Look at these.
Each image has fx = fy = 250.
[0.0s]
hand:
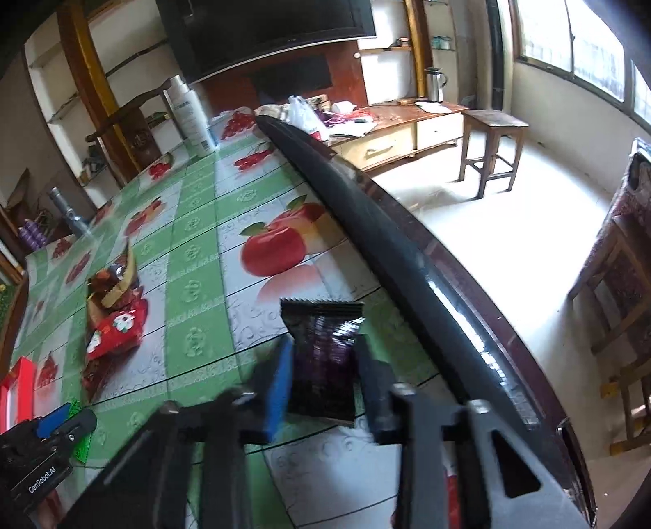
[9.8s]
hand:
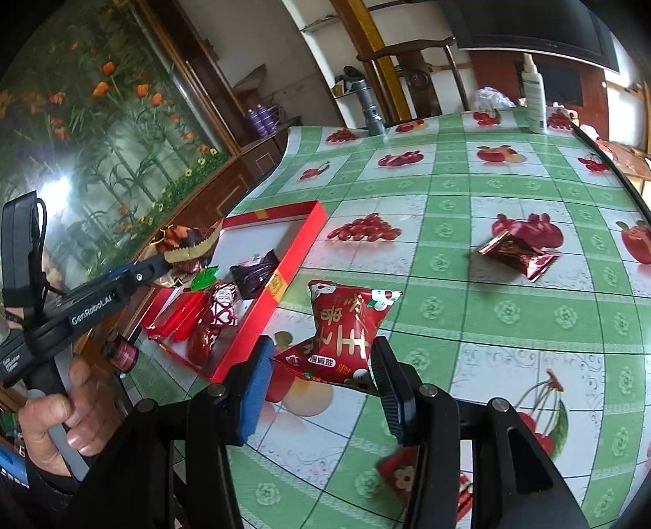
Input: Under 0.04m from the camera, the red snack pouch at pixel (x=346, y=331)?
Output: No
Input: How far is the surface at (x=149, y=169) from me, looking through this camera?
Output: 0.989m
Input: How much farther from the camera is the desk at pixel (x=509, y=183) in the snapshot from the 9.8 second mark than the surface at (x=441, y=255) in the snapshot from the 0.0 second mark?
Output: 0.102m
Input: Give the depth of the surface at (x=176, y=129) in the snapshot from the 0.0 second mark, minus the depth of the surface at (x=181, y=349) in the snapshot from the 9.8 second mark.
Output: 0.566m
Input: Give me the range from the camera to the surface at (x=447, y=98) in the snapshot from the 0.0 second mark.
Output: 1.638m
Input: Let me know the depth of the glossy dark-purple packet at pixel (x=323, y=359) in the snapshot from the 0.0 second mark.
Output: 0.106m
